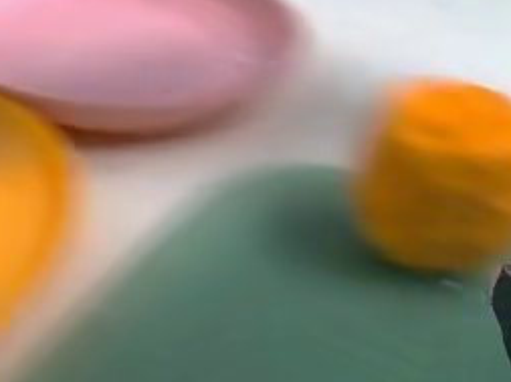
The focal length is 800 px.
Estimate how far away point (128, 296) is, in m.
0.273
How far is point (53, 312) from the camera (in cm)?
26.7
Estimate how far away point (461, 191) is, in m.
0.251
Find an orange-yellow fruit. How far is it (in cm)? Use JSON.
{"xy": [451, 182], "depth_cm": 25.1}
